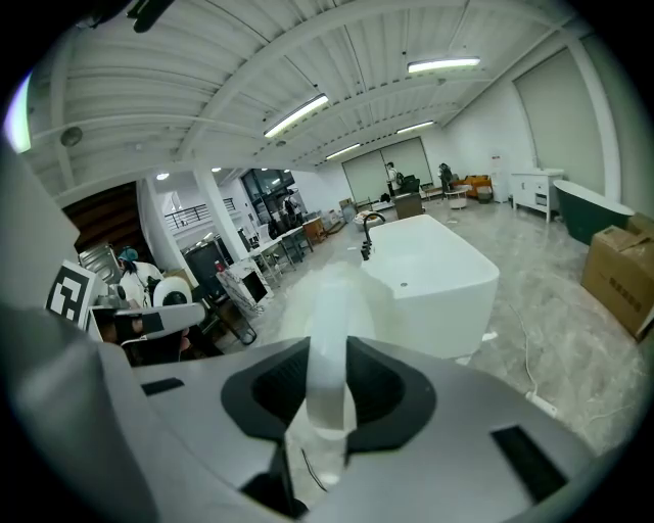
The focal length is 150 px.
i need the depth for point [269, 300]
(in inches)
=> Close to 90.3in.
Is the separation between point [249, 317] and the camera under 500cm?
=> Yes
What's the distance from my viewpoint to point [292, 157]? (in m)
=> Its depth is about 4.283m.
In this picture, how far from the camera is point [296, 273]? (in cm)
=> Somewhere near 310.9cm.
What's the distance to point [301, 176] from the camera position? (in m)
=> Approximately 6.606m.
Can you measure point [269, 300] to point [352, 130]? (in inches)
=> approx 191.4in
